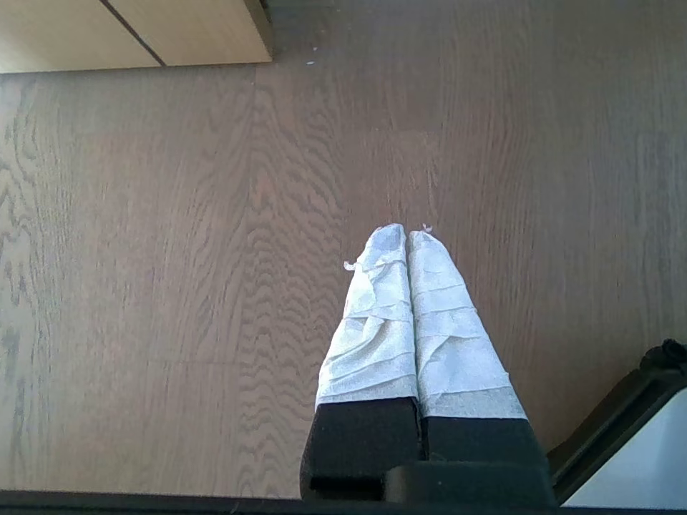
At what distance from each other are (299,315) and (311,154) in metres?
0.234

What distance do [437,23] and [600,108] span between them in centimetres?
27.0

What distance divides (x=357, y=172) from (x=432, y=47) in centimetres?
22.2

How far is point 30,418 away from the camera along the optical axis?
0.671 m

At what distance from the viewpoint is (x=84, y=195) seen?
0.701 metres

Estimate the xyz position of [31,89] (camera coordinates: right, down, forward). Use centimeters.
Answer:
(-48.2, -25.9, 72.6)

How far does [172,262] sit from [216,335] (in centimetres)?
12.5

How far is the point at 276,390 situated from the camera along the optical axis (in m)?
0.642

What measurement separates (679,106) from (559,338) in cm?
37.8

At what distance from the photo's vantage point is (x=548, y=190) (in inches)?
25.64

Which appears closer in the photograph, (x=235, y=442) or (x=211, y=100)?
(x=235, y=442)

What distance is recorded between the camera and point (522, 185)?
65.5 cm

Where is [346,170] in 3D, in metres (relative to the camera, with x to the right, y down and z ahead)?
(0.005, -0.126, 0.678)

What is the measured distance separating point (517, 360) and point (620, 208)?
26.0 centimetres

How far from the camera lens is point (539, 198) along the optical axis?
2.135ft

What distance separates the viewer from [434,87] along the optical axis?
683 mm

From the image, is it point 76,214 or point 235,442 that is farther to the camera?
point 76,214

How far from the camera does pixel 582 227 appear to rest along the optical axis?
64.1 centimetres

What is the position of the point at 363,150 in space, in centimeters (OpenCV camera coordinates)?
(2.9, -15.6, 68.0)

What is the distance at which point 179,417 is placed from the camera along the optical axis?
2.131 ft
